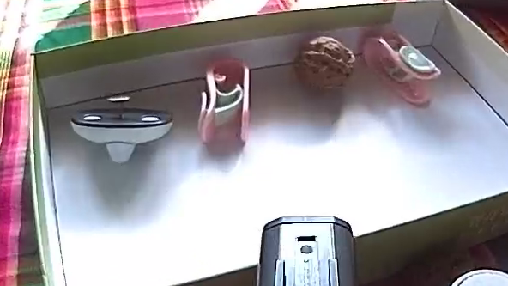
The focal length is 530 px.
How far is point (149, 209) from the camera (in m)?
0.21
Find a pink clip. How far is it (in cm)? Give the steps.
Position in the image: (390, 54)
Edge pixels: (372, 34), (429, 92)
Apparent span = sqrt((429 - 372)**2 + (92 - 34)**2) = 81 px
Actual span ~ 4.5 cm
Distance from the camera = focal length * actual span / apparent span = 530 * 4.5 / 81 = 29.4 cm
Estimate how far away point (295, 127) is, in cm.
25.8
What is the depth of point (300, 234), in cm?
13.2
